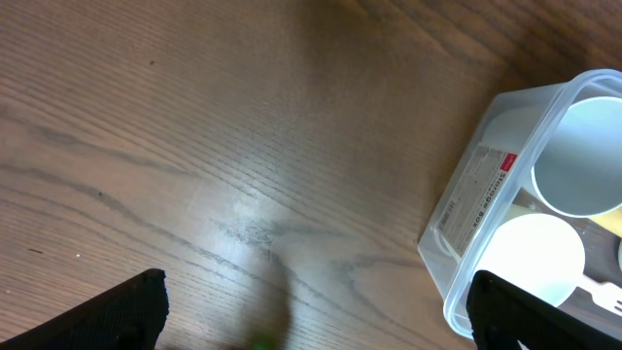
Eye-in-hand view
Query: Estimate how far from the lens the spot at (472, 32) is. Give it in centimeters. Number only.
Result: 25.8
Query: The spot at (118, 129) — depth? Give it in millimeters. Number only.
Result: 274
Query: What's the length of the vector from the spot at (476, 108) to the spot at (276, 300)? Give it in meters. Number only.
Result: 0.261
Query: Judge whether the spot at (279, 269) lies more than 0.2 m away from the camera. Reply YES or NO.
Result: YES
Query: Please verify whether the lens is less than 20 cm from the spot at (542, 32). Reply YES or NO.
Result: NO
